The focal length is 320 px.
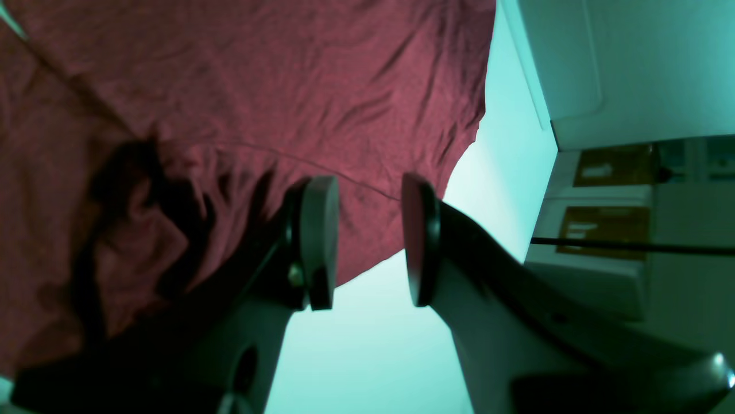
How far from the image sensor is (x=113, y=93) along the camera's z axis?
18.0 centimetres

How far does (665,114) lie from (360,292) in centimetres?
75.5

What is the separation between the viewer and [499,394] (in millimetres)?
66

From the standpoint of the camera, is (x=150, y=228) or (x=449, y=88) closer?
(x=150, y=228)

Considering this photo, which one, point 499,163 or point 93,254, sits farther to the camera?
point 499,163

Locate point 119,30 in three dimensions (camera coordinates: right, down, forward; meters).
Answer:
(-0.145, -0.103, 0.181)

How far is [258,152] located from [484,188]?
1.279 ft

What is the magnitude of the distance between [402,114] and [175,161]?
0.772 ft

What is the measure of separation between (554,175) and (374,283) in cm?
65.5

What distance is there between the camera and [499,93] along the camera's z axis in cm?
54.4

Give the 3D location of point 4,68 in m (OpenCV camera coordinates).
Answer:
(-0.180, -0.069, 0.152)

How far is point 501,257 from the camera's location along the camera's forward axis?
0.072 meters

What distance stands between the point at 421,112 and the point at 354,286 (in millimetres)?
218

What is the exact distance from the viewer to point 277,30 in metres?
0.252

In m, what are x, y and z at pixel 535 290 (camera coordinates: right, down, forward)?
(0.033, 0.017, 0.063)

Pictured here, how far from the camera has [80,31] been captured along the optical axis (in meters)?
0.169

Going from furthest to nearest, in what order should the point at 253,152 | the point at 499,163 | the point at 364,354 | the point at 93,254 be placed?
the point at 499,163 > the point at 364,354 > the point at 253,152 > the point at 93,254

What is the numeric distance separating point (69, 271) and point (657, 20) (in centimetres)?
85.9

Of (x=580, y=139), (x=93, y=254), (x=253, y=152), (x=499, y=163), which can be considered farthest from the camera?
(x=580, y=139)

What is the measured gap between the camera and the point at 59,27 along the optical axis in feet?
0.535

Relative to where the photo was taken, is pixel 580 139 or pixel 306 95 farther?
pixel 580 139

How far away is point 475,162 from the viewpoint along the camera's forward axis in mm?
493

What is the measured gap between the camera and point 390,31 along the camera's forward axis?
336mm
